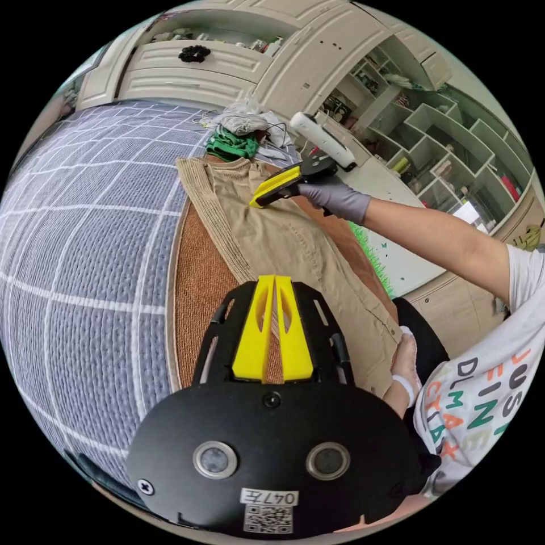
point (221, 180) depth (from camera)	506 mm
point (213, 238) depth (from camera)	380 mm
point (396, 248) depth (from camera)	1619 mm
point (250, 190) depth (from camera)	543 mm
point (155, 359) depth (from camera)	199 mm
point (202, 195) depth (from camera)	433 mm
